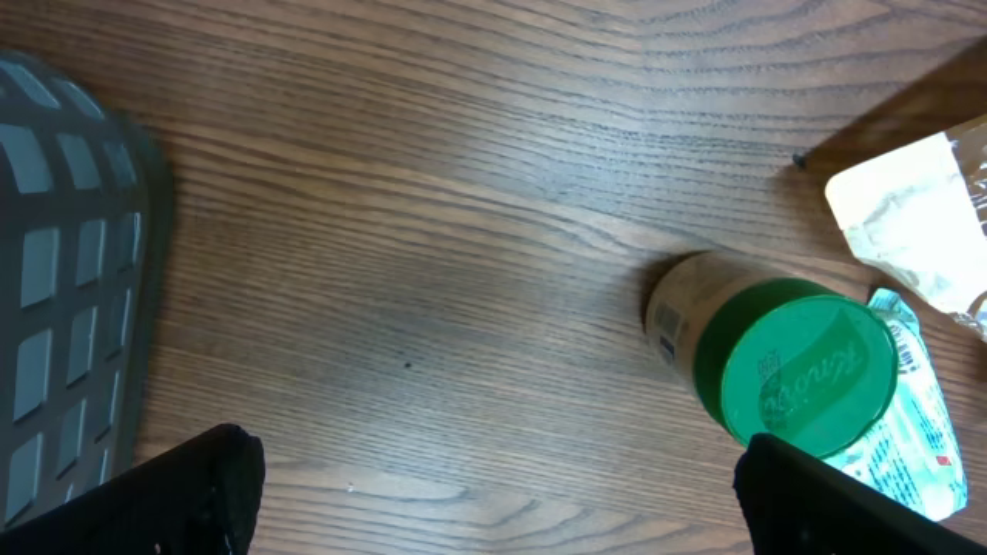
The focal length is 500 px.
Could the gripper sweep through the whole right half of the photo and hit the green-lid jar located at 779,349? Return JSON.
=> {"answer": "yes"}
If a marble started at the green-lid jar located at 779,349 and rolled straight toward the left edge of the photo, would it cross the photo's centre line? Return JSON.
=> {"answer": "yes"}
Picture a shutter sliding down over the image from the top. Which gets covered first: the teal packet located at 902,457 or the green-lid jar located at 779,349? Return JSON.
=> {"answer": "the green-lid jar"}
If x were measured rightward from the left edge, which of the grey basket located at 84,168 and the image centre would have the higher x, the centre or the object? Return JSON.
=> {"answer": "the centre"}
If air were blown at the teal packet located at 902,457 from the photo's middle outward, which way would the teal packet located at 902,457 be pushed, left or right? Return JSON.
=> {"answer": "right"}
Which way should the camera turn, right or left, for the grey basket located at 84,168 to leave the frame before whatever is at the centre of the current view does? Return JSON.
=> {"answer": "right"}
